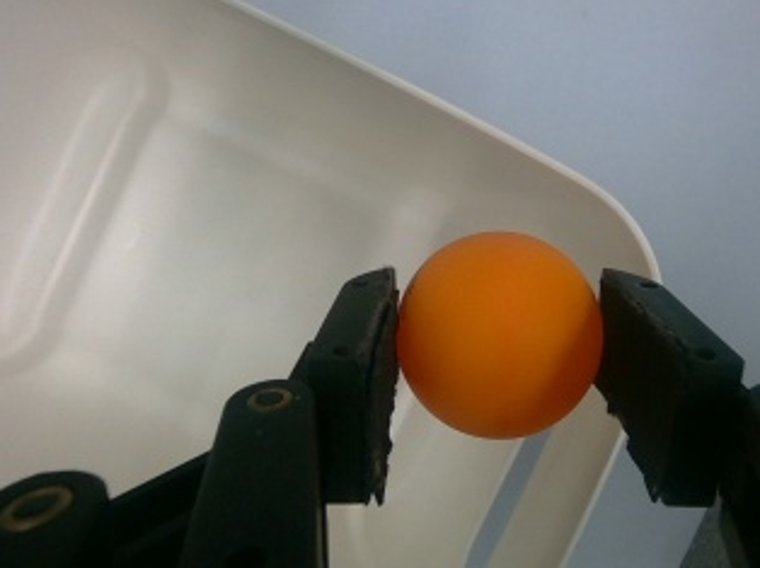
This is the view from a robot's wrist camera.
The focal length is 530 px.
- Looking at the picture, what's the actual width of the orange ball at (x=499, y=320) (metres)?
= 0.035
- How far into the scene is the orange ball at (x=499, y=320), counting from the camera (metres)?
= 0.080
